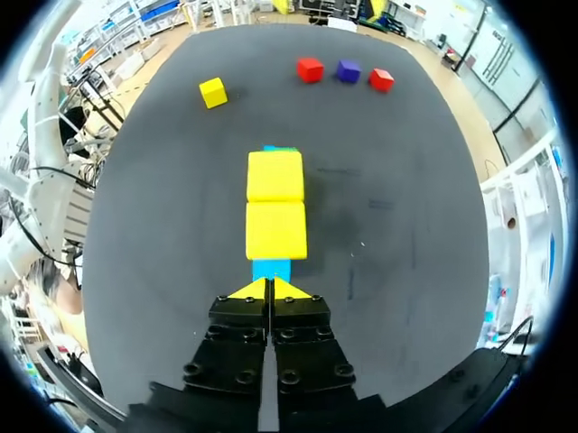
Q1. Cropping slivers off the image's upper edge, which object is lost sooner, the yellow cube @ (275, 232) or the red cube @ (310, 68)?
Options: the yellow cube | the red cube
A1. the red cube

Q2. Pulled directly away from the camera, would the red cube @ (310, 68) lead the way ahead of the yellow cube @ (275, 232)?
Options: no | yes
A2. yes

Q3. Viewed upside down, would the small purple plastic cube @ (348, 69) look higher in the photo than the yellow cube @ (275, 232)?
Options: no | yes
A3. no

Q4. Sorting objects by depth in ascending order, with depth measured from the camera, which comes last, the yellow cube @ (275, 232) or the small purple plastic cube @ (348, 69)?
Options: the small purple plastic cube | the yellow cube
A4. the small purple plastic cube

